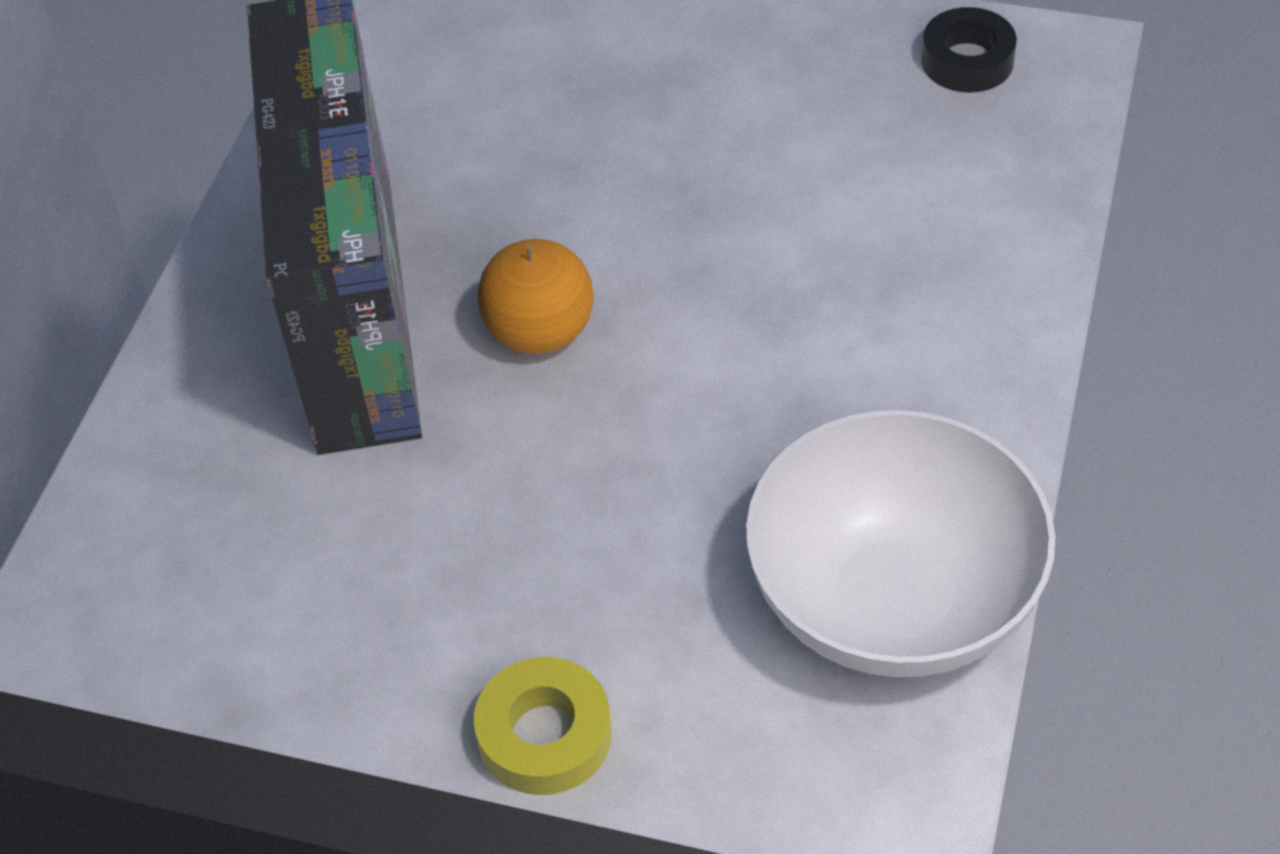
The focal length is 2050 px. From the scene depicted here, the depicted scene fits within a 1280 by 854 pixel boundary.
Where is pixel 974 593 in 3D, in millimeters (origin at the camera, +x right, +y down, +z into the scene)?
(168, 84, 1031)

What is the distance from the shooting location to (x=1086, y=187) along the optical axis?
120.7cm

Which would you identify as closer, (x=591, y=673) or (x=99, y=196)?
(x=591, y=673)

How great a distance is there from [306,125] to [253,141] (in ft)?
0.703

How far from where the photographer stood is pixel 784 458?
40.47 inches

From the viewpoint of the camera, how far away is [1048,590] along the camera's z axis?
185.4 centimetres

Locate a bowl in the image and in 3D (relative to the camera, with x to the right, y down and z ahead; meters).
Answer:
(900,542), at (0.134, 0.059, 1.055)

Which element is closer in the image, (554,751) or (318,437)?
(554,751)

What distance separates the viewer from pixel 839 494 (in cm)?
105.7

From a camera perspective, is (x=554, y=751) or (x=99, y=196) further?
(x=99, y=196)

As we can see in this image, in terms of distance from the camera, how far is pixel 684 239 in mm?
1198

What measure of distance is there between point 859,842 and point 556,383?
0.318 m

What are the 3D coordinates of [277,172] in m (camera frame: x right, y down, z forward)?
(-0.184, -0.129, 1.043)

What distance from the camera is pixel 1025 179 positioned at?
1213 mm

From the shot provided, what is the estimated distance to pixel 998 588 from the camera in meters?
1.023

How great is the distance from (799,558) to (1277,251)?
1217 mm

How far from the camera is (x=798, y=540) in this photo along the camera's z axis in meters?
1.044

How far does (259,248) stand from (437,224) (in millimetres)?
106
